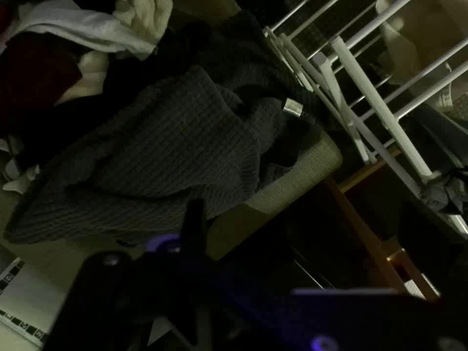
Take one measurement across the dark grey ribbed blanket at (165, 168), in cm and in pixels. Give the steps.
True span ≈ 60.9 cm
Opposite edges: (80, 236), (288, 72)
Apparent span = sqrt((288 - 80)^2 + (236 - 72)^2) = 265 px
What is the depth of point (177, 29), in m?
0.888
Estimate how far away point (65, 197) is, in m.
0.590
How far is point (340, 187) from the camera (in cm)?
146.3
